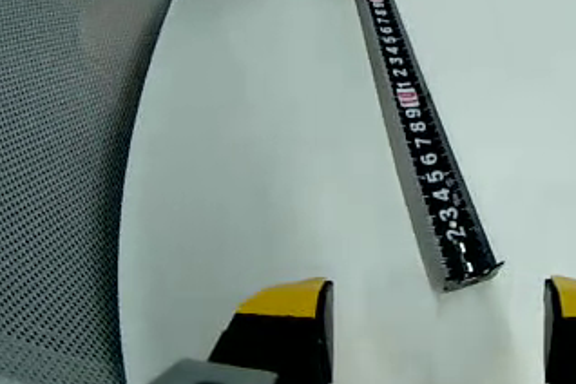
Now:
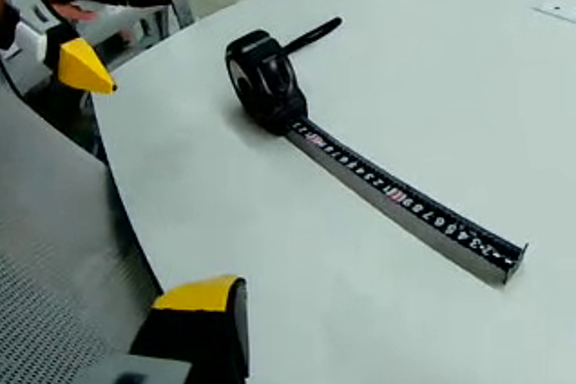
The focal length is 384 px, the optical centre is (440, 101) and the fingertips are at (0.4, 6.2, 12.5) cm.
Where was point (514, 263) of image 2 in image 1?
[475, 275]
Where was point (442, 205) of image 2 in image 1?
[446, 139]
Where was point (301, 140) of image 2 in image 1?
out of view
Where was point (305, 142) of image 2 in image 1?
out of view
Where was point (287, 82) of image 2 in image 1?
out of view
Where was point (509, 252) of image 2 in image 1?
[478, 256]
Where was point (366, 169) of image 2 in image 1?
[401, 51]
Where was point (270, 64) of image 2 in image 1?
out of view
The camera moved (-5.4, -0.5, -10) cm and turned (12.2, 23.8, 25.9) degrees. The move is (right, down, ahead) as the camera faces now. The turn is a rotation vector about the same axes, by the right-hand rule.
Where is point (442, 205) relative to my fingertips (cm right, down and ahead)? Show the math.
Same point in image 1: (446, 139)
Lens distortion: small
Corrected for the turn = (446, 139) rotated by (-12.2, -23.8, -25.9) degrees = (319, 260)
Disparity in x = 319 - 442 = -123 px
Pixels from centre = 319 - 440 = -121 px
Depth = (focal length · move right - pixels from centre · move ahead) / disparity = (384 · (-5.4) - (-121) · (-10)) / (-123) = (-2073.6 - 1210) / (-123) = -3283.6 / (-123) = 26.7 cm
Right of the camera ≈ 0.1 cm
Down from the camera ≈ 7.4 cm
Offset = (right, down, depth) - fingertips = (0.1, 7.4, 26.7) - (0.4, 6.2, 12.5) = (-0.3, 1.2, 14.2) cm
Between the fingers? no
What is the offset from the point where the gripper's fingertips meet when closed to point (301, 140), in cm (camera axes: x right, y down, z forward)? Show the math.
Same point in image 1: out of view, so can't triangulate
Depth ≈ 32.9 cm
Right of the camera ≈ -12.5 cm
Down from the camera ≈ 3.5 cm
Offset = (right, down, depth) - fingertips = (-12.5, 3.5, 32.9) - (0.4, 6.2, 12.5) = (-12.9, -2.7, 20.4) cm
Between the fingers? no
